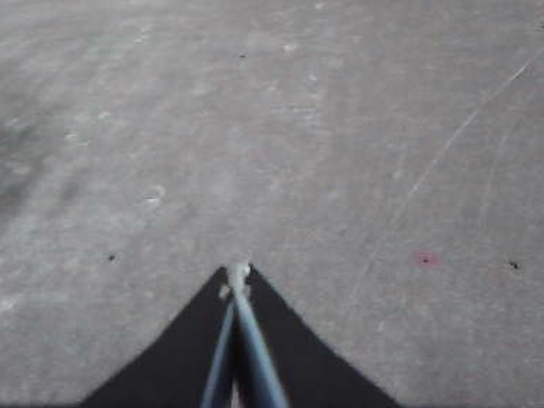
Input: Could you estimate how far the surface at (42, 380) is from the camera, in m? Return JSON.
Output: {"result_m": 0.280}
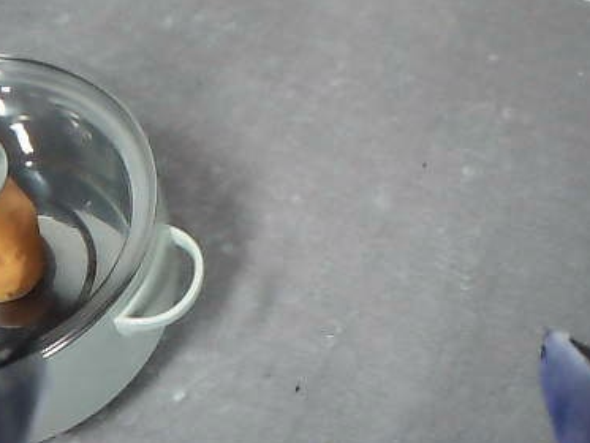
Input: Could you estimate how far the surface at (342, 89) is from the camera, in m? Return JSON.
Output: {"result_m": 0.682}
